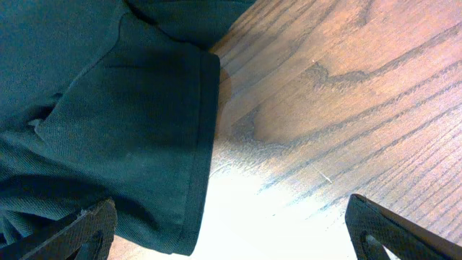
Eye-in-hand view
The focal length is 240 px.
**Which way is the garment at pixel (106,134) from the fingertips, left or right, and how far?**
Left by 86 mm

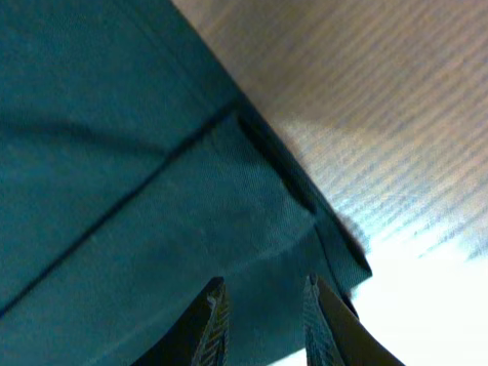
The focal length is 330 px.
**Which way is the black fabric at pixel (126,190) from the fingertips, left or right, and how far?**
Left by 74 mm

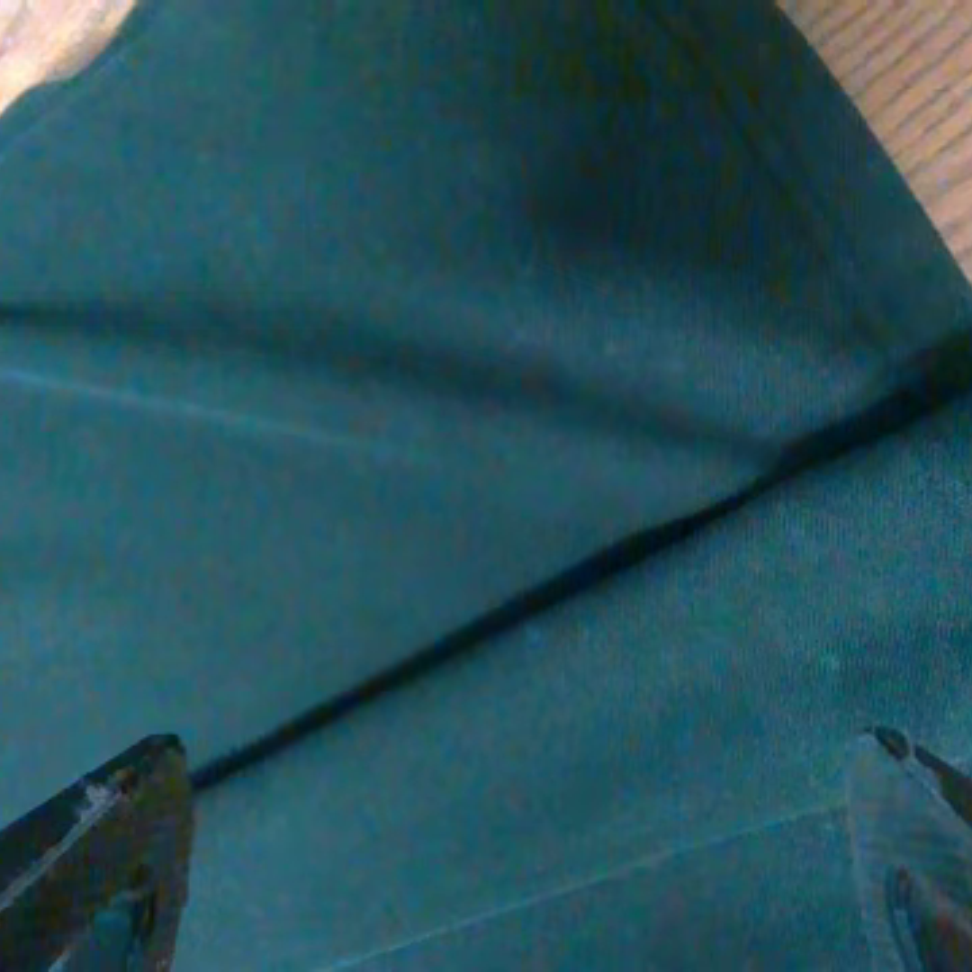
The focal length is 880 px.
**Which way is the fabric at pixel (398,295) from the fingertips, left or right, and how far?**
Left by 27 mm

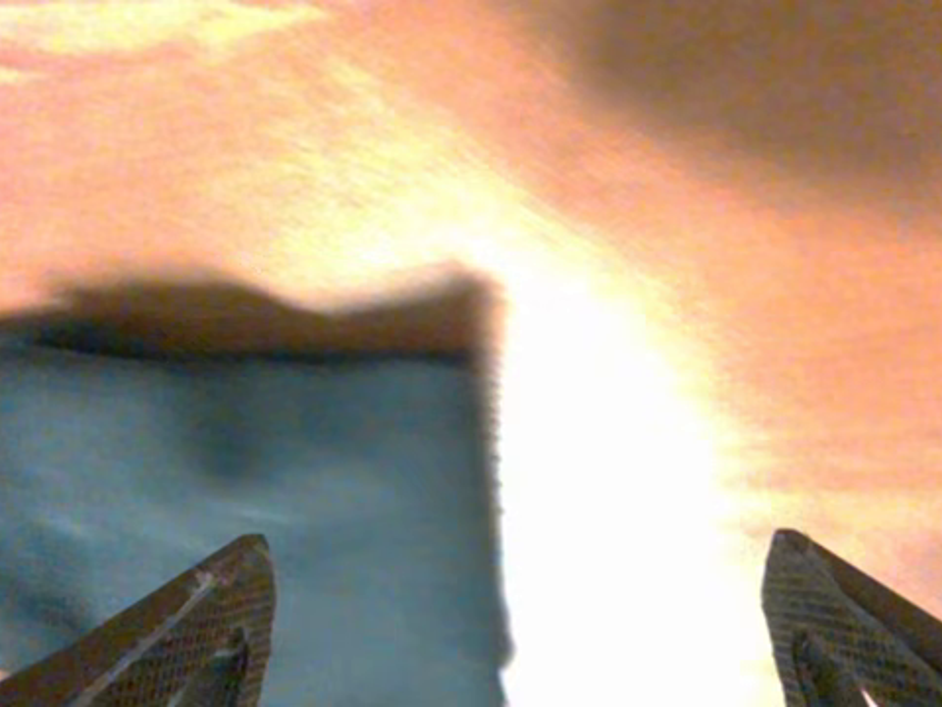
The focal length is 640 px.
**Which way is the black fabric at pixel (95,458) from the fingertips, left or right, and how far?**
Left by 150 mm

